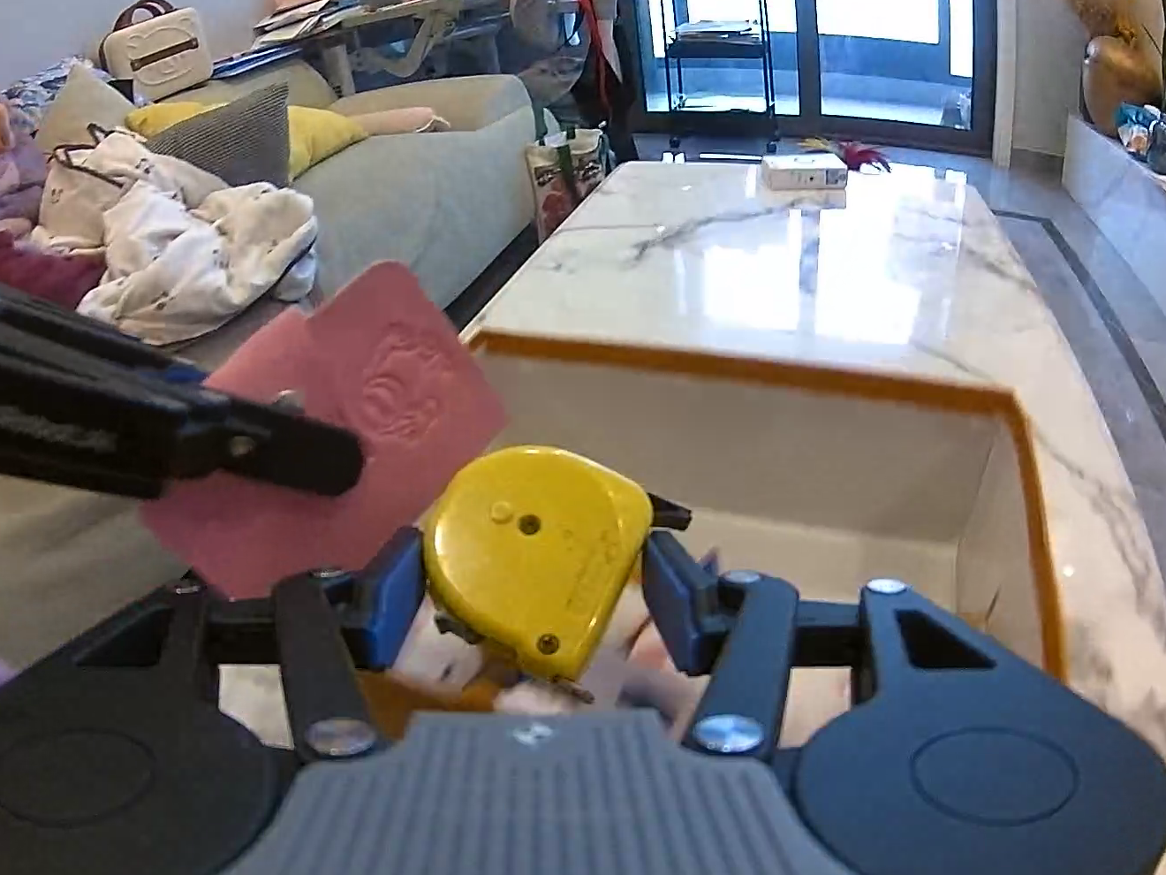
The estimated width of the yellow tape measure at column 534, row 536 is 5 cm.
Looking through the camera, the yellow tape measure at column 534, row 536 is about 14 cm away.
